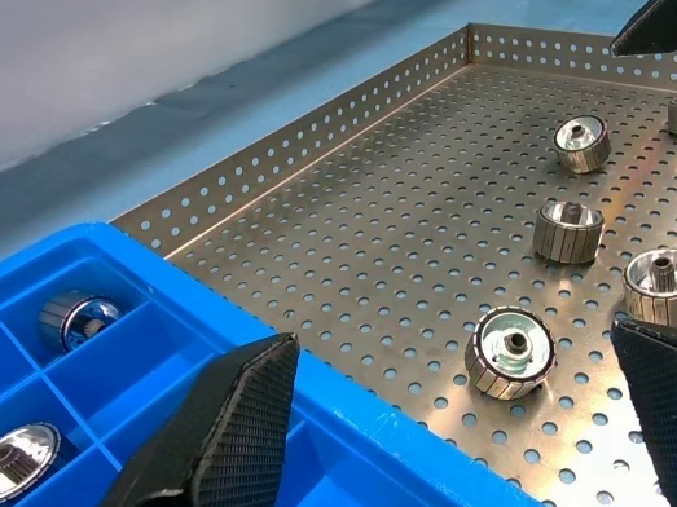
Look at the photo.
Q: How far does the camera sit from the flanged metal roller at (567, 225)?
[A] 5.2 inches
[B] 2.4 inches
[C] 11.2 inches
A: [C]
Q: How wide is the flanged metal roller at (567, 225), for grasping purposes?
[A] 1.4 inches
[B] 0.3 inches
[C] 0.7 inches
A: [A]
